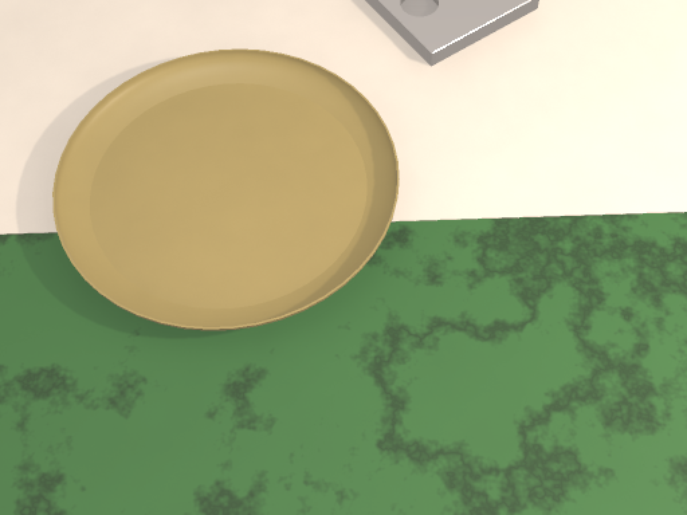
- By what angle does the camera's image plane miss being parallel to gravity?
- Approximately 58°.
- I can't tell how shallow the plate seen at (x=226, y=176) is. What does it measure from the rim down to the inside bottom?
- Approximately 1.0 cm.
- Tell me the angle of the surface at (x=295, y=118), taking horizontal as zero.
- Approximately 0°.
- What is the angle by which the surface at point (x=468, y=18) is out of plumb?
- Approximately 90°.
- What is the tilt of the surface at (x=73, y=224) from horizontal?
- Approximately 24°.
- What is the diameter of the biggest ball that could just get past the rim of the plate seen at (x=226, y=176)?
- Approximately 17.6 cm.
